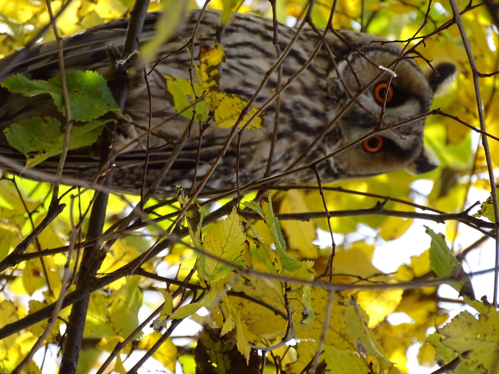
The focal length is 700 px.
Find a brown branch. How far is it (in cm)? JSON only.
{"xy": [374, 212], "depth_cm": 42.1}
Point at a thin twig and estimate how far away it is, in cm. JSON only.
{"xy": [328, 224], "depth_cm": 42.0}
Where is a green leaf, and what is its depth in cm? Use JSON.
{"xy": [48, 137], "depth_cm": 42.5}
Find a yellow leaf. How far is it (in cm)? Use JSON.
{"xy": [218, 97], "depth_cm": 42.4}
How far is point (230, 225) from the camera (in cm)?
36.1
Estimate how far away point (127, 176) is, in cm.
57.1
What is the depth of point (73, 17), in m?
0.605
